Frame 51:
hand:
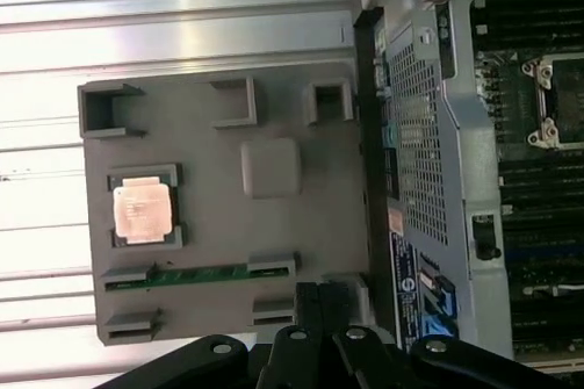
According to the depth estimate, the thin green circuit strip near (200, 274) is 35 centimetres from the camera.
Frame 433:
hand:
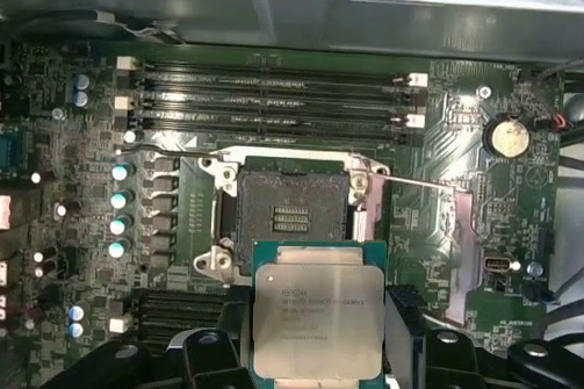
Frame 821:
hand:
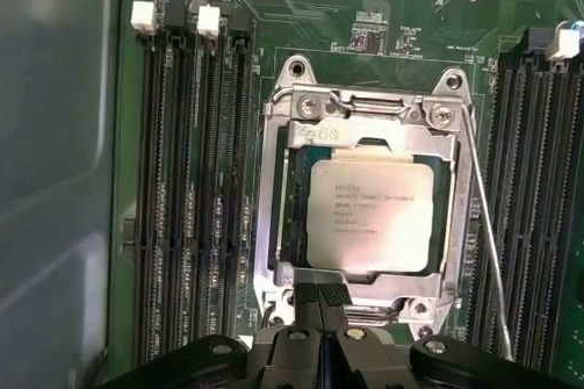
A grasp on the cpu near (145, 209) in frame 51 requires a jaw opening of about 4 centimetres.
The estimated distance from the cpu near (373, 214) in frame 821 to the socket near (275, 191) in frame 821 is 4 centimetres.
